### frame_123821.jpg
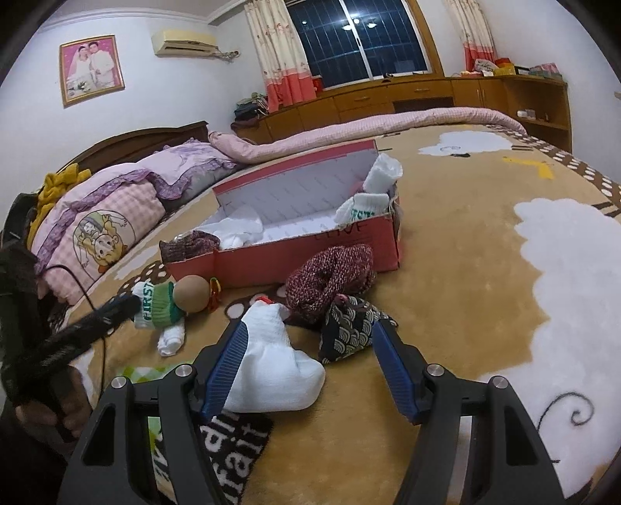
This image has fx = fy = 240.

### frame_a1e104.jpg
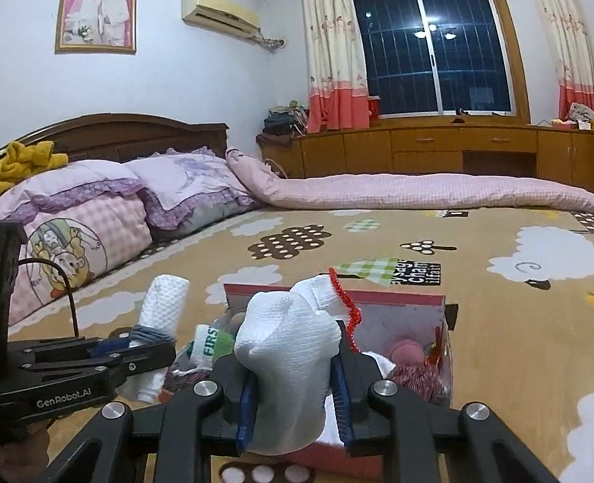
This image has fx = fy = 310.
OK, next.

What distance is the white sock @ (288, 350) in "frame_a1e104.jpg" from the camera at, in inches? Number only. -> 3.5
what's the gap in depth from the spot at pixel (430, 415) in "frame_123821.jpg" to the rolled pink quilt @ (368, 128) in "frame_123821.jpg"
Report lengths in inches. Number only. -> 33.4
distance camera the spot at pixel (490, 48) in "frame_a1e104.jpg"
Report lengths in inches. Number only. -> 75.3
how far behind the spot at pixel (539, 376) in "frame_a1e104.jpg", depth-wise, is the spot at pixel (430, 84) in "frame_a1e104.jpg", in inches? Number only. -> 81.7
